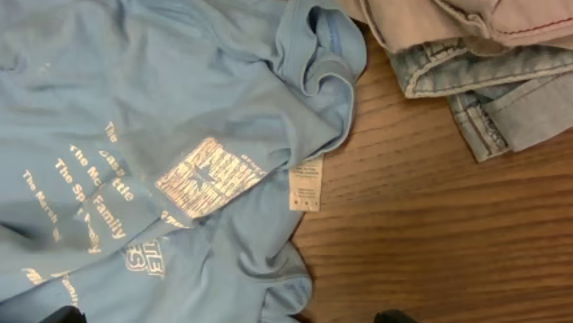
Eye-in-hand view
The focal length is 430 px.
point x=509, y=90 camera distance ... 10.3 inches
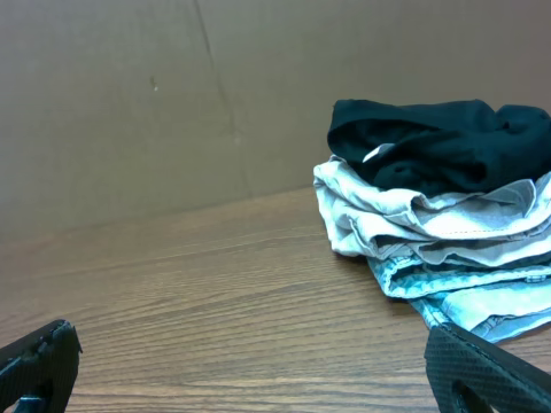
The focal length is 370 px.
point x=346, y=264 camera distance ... 16.7 inches
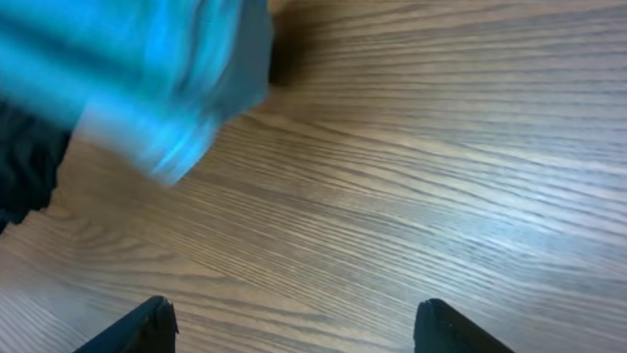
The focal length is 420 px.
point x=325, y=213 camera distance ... 14.6 inches
